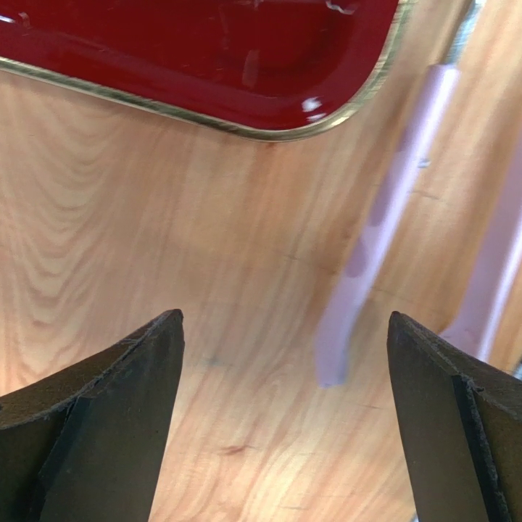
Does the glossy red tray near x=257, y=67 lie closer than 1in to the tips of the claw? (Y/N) N
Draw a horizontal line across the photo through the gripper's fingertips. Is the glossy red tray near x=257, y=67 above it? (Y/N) Y
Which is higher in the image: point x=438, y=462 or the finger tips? the finger tips
